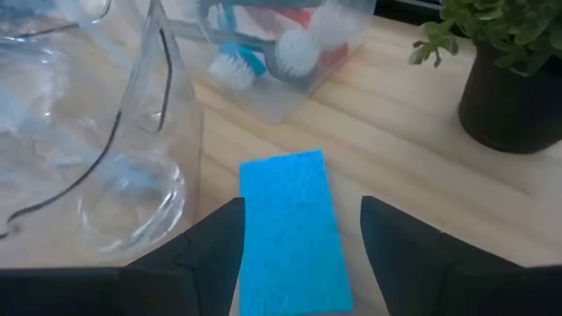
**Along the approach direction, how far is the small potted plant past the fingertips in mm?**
~75 millimeters

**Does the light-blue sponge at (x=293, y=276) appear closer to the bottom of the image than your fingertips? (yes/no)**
Yes

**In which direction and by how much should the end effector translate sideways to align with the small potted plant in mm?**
Right: 130 millimeters

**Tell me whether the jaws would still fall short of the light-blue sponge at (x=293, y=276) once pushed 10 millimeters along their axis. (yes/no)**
Yes

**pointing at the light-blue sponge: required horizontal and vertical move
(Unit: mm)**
Left: 2 millimeters, then down: 67 millimeters

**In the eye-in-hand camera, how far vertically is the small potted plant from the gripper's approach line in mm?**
Up: 25 millimeters

